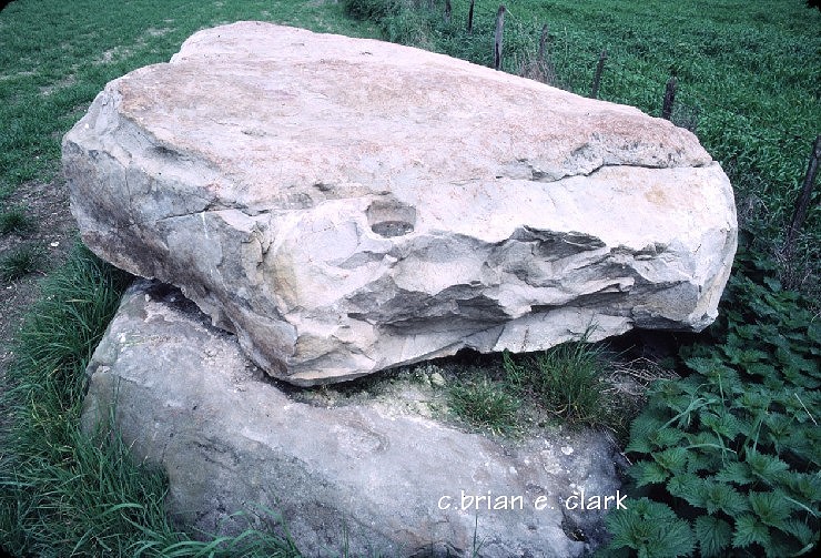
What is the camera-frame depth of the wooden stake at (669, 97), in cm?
492.6
